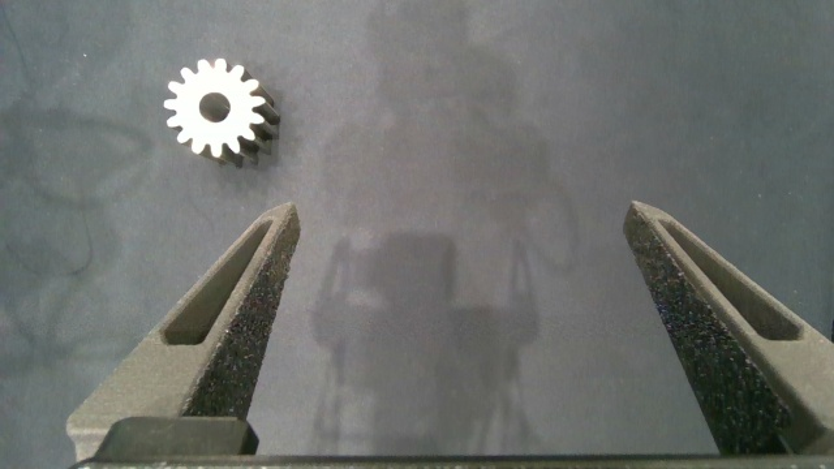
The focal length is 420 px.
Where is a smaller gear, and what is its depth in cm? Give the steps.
Pixel: (224, 119)
Edges: (204, 155), (239, 65)
Span in the image = sqrt((239 - 204)^2 + (155 - 65)^2) = 97 px
True span ≈ 5.0 cm
Distance = focal length * true span / span in the image = 420 * 5.0 / 97 = 21.6 cm
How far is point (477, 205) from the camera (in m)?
0.256
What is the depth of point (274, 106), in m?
0.248
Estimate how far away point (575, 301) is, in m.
0.259
